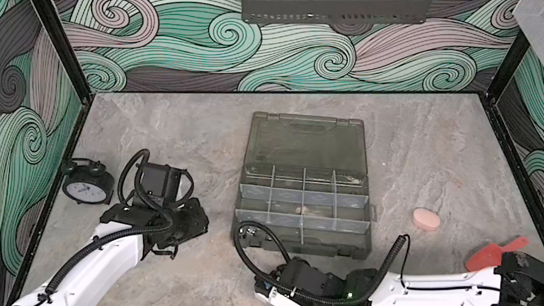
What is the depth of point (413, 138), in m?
1.135
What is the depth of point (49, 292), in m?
0.466
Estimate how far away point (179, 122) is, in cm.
117.4
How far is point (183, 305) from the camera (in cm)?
85.8
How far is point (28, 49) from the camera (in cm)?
99.8
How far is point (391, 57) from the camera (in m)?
1.194
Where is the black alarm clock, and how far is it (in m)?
(87, 182), 0.949 m
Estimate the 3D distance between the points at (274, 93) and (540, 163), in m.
0.714
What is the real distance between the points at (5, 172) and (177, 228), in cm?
44.8
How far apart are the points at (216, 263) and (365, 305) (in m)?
0.417
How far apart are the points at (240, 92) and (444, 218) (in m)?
0.645
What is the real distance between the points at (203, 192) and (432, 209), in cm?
54.0
